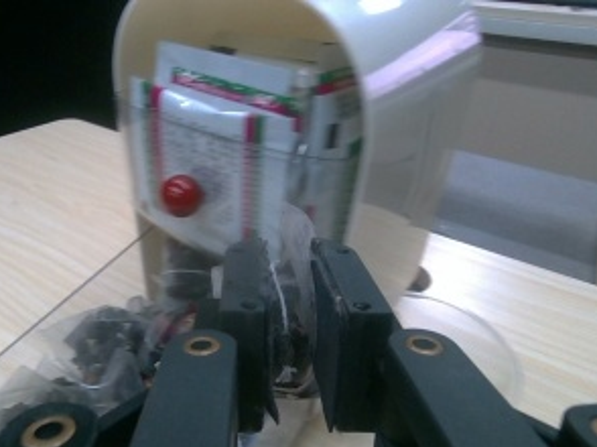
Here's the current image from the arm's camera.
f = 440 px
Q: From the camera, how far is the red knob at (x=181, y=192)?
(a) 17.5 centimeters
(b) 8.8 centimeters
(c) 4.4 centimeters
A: a
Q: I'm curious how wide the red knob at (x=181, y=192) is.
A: 1.6 centimeters
